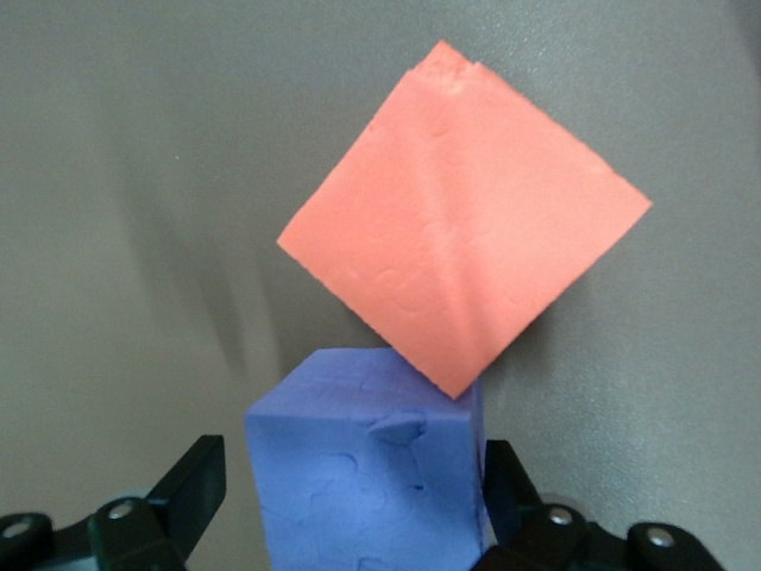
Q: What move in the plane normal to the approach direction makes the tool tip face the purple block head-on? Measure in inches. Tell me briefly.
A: It needs 0.3 in right and 0.9 in up.
